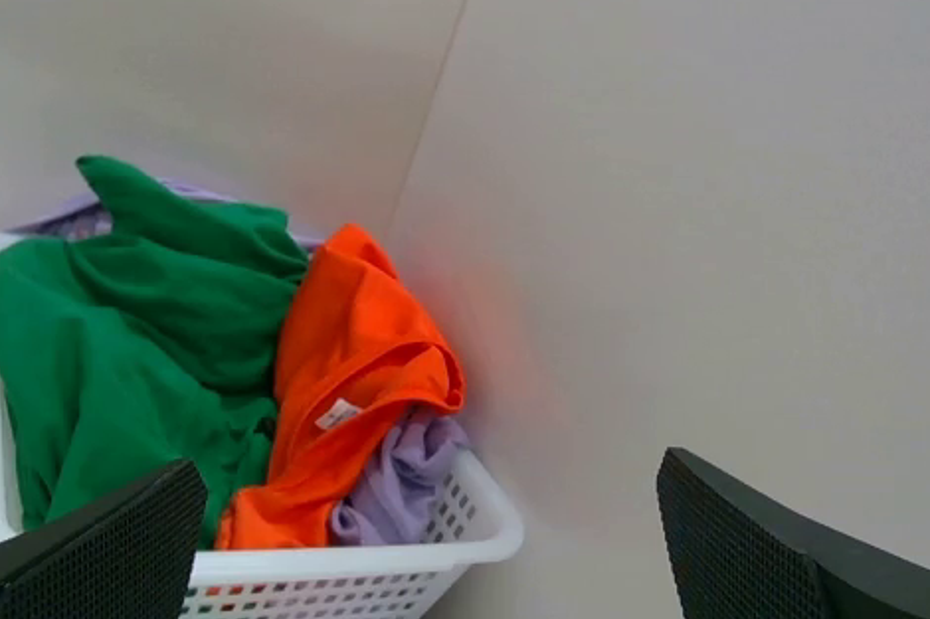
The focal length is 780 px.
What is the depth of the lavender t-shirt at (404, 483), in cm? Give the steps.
Real size ~ 4.6 cm
Endpoints: (368, 466), (438, 499)
Size in pixels = sqrt((438 - 368)**2 + (499 - 466)**2) = 77 px
Distance = focal length * real size / size in pixels = 780 * 4.6 / 77 = 46.6 cm
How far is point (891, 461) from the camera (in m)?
0.268
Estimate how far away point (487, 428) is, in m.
0.485
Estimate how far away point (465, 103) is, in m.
0.578
